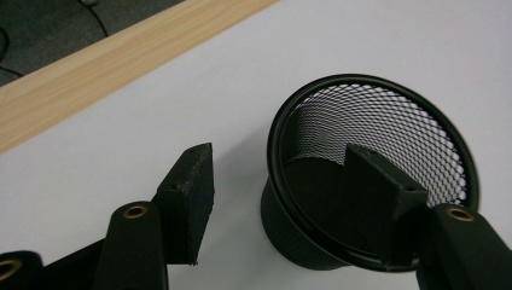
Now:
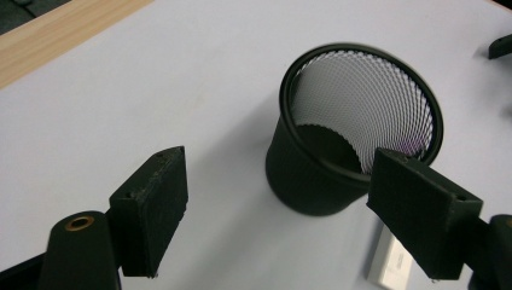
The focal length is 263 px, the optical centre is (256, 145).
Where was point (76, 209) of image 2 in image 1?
hidden
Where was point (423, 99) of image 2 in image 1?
moved
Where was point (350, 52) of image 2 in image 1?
moved
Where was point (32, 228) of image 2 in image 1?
hidden
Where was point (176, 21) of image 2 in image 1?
[268, 42]
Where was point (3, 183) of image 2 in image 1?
[90, 205]
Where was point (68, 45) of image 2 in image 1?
[154, 58]
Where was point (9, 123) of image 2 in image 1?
[98, 140]
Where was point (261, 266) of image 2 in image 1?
out of view
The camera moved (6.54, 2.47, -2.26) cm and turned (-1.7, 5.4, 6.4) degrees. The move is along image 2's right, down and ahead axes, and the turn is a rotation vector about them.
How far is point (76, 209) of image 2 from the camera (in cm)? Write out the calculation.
Same point in image 1: hidden, so can't triangulate
Depth by eye ≈ 20.4 cm
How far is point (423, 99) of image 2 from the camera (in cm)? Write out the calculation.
Same point in image 1: it moved, so can't triangulate
Depth by eye ≈ 15.2 cm
